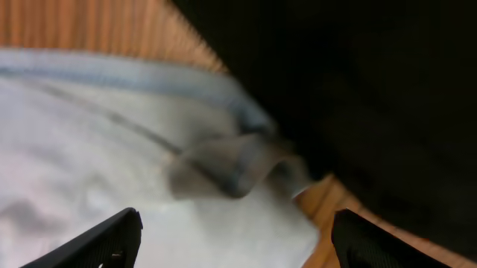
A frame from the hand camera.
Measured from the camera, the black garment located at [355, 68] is 4 in away.
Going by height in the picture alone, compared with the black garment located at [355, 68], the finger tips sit lower.
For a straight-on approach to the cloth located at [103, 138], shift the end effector 3 in to the left and 1 in up.
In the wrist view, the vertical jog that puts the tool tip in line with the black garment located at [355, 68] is 2 in up.
